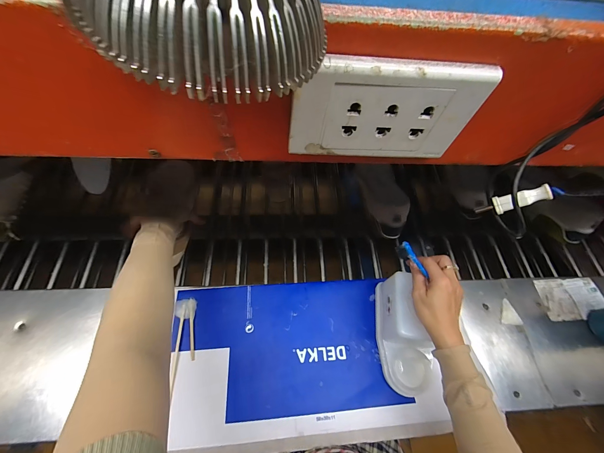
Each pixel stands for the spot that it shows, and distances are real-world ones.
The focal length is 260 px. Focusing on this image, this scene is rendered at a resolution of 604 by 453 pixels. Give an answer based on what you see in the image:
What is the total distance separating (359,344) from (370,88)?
46.5cm

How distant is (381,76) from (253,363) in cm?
46.9

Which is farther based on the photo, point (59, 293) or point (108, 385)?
point (59, 293)

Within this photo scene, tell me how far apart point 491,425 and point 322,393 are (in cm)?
23.7

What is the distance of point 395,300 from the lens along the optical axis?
0.445 metres

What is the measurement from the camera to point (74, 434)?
20.5 cm

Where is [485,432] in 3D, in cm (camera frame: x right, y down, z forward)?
(22.9, 25.8, 32.5)

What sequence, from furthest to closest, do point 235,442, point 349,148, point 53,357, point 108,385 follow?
1. point 53,357
2. point 235,442
3. point 108,385
4. point 349,148

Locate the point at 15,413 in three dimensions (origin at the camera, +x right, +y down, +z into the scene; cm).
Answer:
(-45.9, 30.0, 41.7)

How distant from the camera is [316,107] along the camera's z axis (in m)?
0.157

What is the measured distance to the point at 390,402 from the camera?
0.445 m

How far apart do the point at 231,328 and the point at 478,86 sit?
1.608 feet

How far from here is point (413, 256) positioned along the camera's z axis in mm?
387

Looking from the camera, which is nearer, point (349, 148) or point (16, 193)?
point (349, 148)

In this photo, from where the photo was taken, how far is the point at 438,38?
13.6 centimetres

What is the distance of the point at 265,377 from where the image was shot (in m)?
0.448

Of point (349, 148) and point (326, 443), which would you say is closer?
point (349, 148)

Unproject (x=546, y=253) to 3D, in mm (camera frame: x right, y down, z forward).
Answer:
(638, 71, 678)

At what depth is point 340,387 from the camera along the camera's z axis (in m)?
0.449

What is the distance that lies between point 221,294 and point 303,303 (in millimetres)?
161

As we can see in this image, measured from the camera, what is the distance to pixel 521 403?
0.468 metres

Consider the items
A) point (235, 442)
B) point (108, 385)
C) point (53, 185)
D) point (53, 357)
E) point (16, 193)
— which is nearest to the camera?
point (108, 385)

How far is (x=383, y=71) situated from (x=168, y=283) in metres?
0.356
